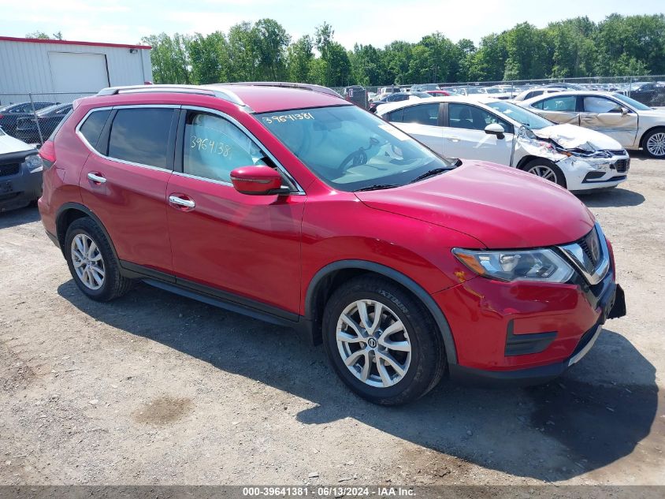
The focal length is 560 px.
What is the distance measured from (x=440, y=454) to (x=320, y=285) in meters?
1.19

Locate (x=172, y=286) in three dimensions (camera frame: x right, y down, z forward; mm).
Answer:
(-1254, 290, 4349)

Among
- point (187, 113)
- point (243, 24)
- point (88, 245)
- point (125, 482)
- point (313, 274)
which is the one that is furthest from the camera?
point (243, 24)

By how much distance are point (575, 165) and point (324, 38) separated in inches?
2838

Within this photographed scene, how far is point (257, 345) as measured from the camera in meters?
4.27

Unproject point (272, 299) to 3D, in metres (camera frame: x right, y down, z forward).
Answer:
(-0.40, 0.33, 3.67)

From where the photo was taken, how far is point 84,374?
154 inches

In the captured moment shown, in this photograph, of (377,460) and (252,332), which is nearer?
(377,460)

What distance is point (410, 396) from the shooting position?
3205mm

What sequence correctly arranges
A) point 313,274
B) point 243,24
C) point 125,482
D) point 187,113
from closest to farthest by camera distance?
1. point 125,482
2. point 313,274
3. point 187,113
4. point 243,24

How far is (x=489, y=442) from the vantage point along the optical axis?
305 cm

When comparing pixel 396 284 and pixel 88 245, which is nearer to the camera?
pixel 396 284

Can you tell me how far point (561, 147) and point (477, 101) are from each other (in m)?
1.56

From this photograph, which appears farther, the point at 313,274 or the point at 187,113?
the point at 187,113

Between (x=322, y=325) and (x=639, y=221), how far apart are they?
566cm

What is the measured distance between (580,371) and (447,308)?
142 centimetres

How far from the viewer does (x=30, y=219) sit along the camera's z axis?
28.2 feet

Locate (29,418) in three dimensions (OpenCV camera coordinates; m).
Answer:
(-1.86, 1.04, 3.41)

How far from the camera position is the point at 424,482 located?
275 centimetres

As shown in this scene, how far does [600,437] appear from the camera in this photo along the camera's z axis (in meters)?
3.05

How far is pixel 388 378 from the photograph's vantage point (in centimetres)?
328

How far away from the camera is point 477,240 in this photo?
2.90 m

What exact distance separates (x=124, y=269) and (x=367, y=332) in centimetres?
240
